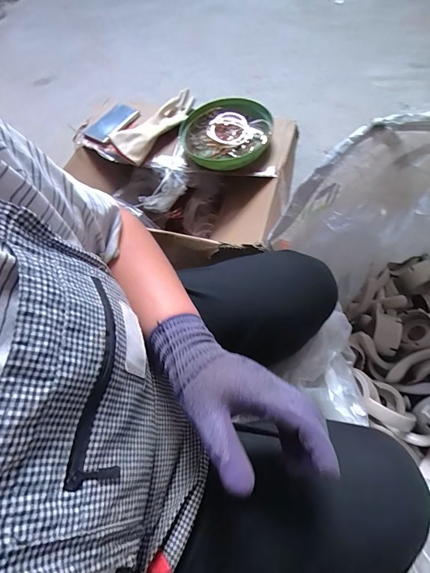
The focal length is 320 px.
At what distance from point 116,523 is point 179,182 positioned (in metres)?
0.713

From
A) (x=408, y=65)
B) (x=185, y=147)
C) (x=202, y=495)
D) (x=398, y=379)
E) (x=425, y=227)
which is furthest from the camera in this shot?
(x=408, y=65)

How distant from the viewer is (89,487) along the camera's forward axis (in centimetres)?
21.1

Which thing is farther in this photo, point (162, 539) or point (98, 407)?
point (162, 539)

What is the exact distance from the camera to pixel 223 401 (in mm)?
260

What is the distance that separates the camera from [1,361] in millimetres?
199

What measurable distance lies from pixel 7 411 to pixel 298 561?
276 millimetres

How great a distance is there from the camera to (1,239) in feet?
0.697

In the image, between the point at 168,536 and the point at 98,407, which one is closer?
the point at 98,407

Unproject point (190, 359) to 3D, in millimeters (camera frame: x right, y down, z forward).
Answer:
(-22, 65, 288)

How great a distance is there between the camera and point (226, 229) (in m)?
0.879

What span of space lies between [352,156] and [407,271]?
17.17 inches

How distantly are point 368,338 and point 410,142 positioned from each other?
37.6 cm

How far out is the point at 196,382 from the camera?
0.269m

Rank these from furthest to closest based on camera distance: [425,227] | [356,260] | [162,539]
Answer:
[356,260]
[425,227]
[162,539]

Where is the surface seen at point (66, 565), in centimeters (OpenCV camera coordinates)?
(-8.6, 16.2, 18.6)

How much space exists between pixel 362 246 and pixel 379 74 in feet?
6.416

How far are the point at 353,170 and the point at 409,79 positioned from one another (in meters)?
1.720

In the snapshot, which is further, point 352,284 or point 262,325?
point 352,284

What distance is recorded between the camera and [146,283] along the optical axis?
13.81 inches

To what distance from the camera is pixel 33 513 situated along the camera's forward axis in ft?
0.586

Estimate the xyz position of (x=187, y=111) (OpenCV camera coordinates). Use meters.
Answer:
(-0.075, -0.472, 0.868)

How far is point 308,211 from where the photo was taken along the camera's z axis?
25.53 inches
